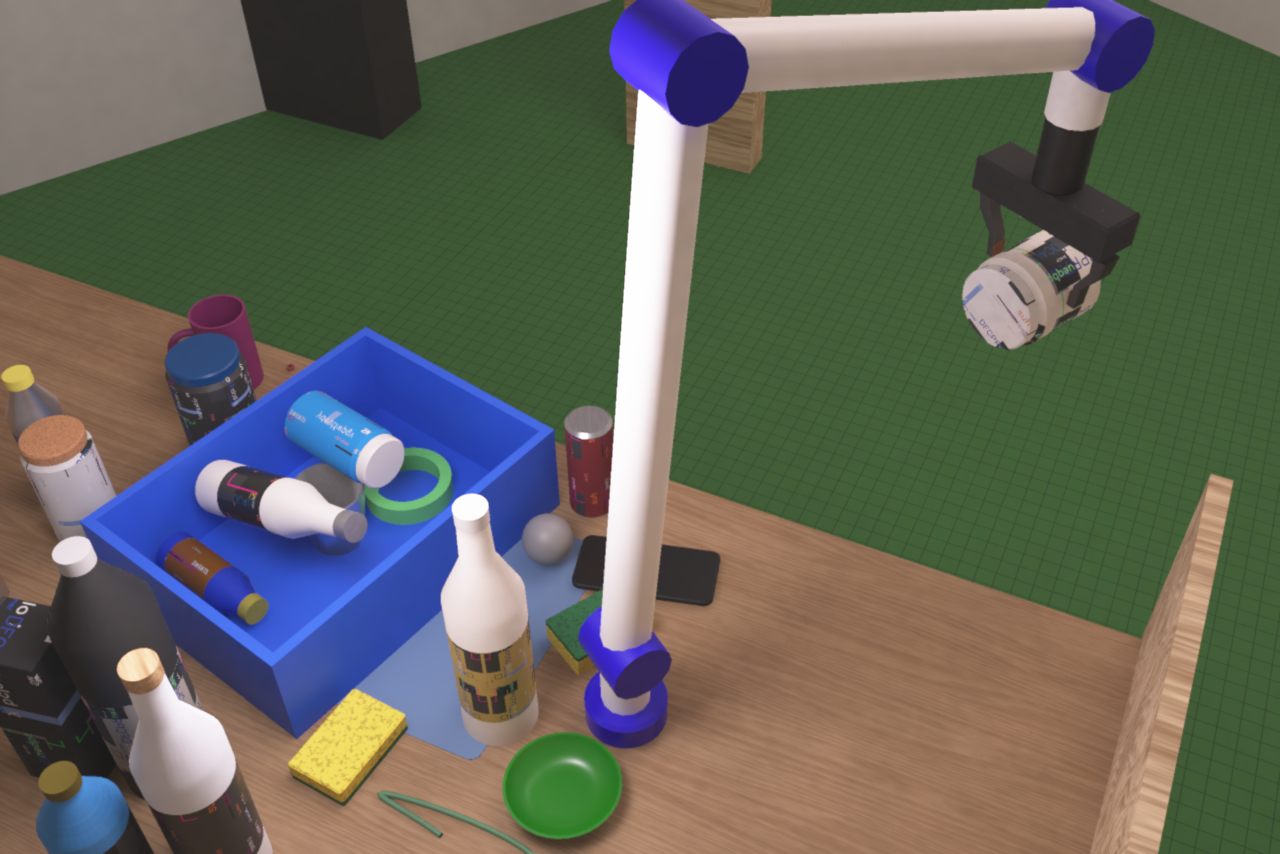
Query: Looking at this photo, what's the depth of the bottle seen at (274, 503)? In feet, please. Number only.
Result: 4.3
Query: The ball seen at (547, 539) or the box seen at (43, 697), which one's closer?
Result: box
Query: distance from the spot at pixel (571, 180) to the ball seen at (547, 539)? In feet, please. Number only.
Result: 7.1
